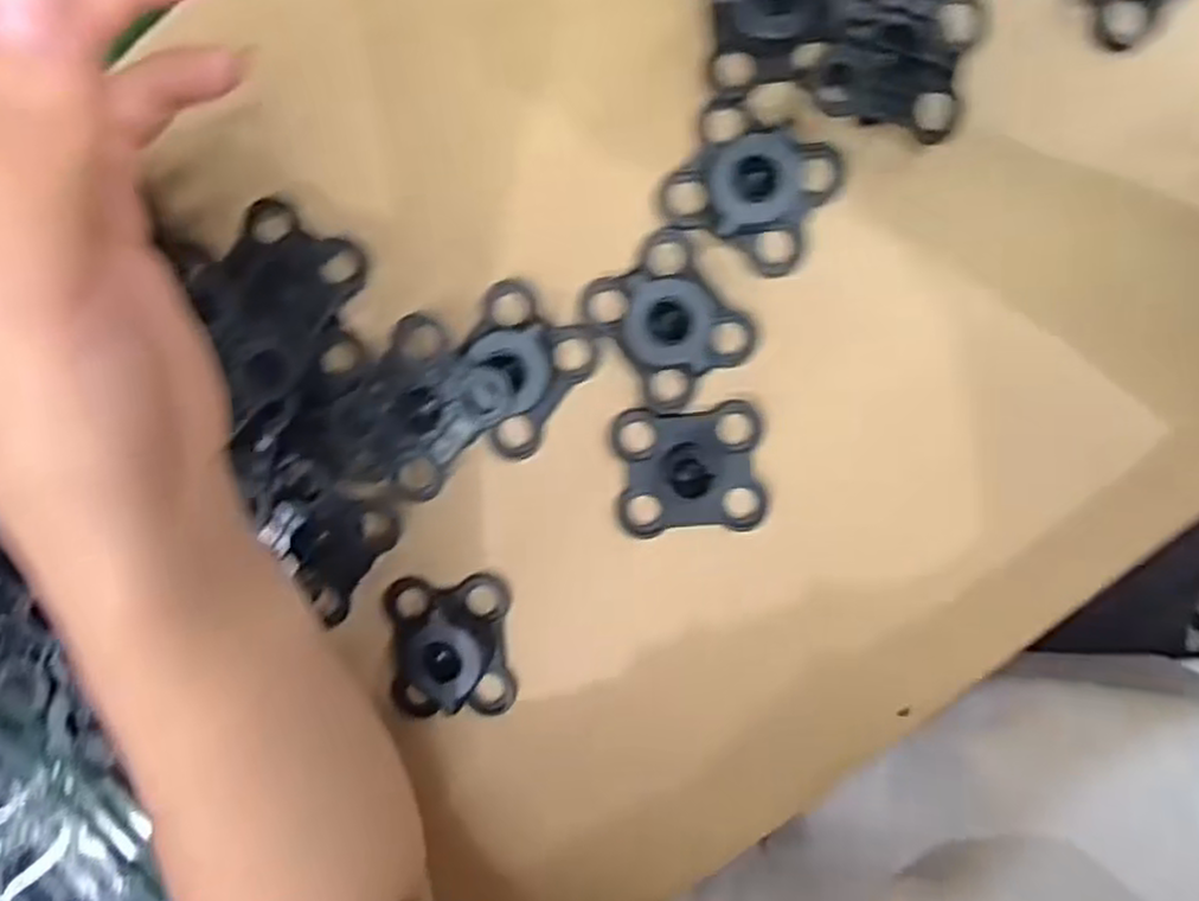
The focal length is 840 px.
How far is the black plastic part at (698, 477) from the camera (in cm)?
32.5
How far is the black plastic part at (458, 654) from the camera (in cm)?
34.2
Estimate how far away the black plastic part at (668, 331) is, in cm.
31.6
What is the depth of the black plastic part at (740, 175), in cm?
30.8
